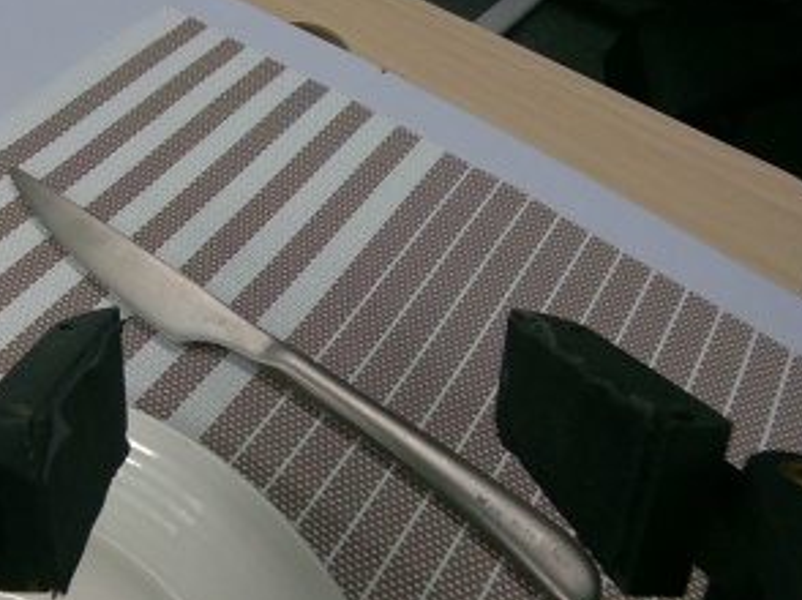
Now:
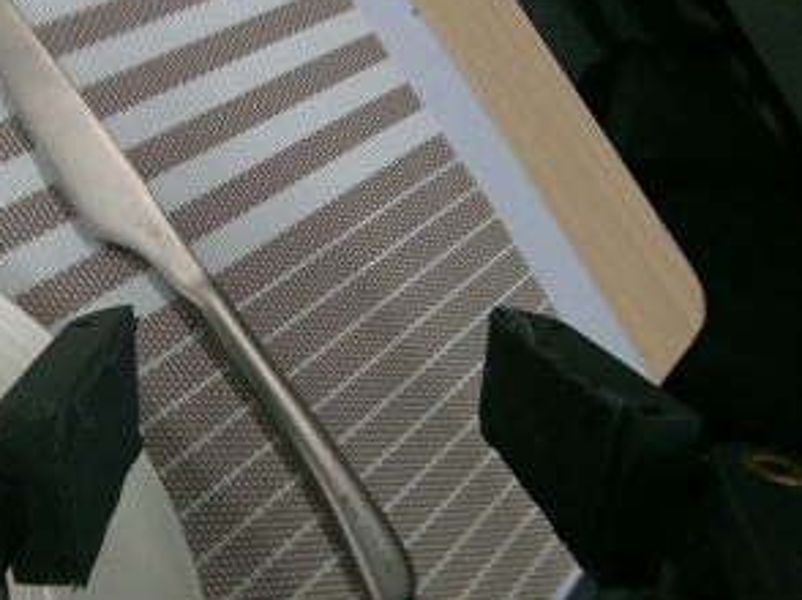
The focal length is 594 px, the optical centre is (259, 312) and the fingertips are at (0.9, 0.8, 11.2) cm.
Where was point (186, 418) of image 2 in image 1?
[302, 470]
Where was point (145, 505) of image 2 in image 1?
[260, 543]
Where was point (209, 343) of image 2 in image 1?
[300, 398]
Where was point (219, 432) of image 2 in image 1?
[337, 473]
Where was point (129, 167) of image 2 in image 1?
[185, 279]
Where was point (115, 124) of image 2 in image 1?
[165, 252]
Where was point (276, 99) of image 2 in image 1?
[289, 183]
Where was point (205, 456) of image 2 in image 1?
[332, 500]
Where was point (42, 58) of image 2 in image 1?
[94, 226]
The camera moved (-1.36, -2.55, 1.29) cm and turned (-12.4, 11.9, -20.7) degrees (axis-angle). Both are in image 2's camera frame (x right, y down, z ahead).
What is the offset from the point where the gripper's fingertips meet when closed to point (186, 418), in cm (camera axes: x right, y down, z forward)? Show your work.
In image 1: (302, 470)
Lens distortion: small
Corrected for the turn = (302, 470) rotated by (12.4, -11.9, 20.7) degrees = (146, 324)
Disparity in y = 324 − 418 = -94 px
Pixels from centre = 324 − 312 = 12 px
Depth = (focal length × move down − pixels from centre × move ahead) ÷ disparity = (594 × (-2.55) − 12 × 1.29) ÷ (-94) = (-1514.7 − 15.48) ÷ (-94) = -1530.18 ÷ (-94) = 16.3 cm
Right of the camera = (x − centre x) × depth ÷ focal length = (186 − 259) × 16.3 ÷ 594 = -2.0 cm
Down from the camera = (y − centre y) × depth ÷ focal length = (418 − 312) × 16.3 ÷ 594 = 2.9 cm
Offset = (right, down, depth) − fingertips = (-2.0, 2.9, 16.3) − (0.9, 0.8, 11.2) = (-2.9, 2.1, 5.1) cm
Between the fingers? no
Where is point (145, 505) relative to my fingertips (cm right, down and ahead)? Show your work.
In image 1: (260, 543)
Lens distortion: small
Corrected for the turn = (260, 543) rotated by (12.4, -11.9, 20.7) degrees = (82, 376)
Disparity in y = 376 − 505 = -129 px
Pixels from centre = 376 − 312 = 64 px
Depth = (focal length × move down − pixels from centre × move ahead) ÷ disparity = (594 × (-2.55) − 64 × 1.29) ÷ (-129) = (-1514.7 − 82.56) ÷ (-129) = -1597.26 ÷ (-129) = 12.4 cm
Right of the camera = (x − centre x) × depth ÷ focal length = (145 − 259) × 12.4 ÷ 594 = -2.4 cm
Down from the camera = (y − centre y) × depth ÷ focal length = (505 − 312) × 12.4 ÷ 594 = 4.0 cm
Offset = (right, down, depth) − fingertips = (-2.4, 4.0, 12.4) − (0.9, 0.8, 11.2) = (-3.3, 3.2, 1.2) cm
Between the fingers? no
